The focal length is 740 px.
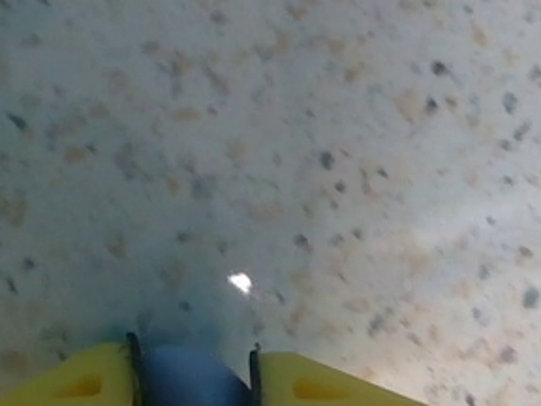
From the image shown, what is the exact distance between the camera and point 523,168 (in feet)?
0.385

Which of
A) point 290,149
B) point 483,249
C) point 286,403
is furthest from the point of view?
point 483,249

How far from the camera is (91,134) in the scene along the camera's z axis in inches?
3.39

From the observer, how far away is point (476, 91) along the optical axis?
0.109m

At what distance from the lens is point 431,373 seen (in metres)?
0.121

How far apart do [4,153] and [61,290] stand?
0.019 metres

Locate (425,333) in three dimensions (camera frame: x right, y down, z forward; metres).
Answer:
(0.023, 0.020, 0.119)

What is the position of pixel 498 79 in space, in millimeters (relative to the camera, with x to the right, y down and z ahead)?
(33, -18, 110)

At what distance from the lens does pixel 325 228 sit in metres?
0.105

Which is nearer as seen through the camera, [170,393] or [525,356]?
[170,393]

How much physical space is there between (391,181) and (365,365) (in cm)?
2.9

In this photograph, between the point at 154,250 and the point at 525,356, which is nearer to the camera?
the point at 154,250

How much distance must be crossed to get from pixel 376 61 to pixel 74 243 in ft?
0.153

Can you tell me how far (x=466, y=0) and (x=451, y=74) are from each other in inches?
0.41

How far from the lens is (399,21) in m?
0.100

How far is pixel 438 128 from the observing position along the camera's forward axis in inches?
4.25

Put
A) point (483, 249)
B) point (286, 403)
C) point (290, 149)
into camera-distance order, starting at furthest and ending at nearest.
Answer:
1. point (483, 249)
2. point (290, 149)
3. point (286, 403)

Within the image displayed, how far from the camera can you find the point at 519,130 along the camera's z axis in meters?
0.115

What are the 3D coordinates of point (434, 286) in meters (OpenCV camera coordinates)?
(0.025, 0.012, 0.117)

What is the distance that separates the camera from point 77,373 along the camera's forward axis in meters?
0.083

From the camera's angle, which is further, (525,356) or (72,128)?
(525,356)

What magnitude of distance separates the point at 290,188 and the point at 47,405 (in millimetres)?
42

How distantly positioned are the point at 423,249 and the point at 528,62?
3.2 cm
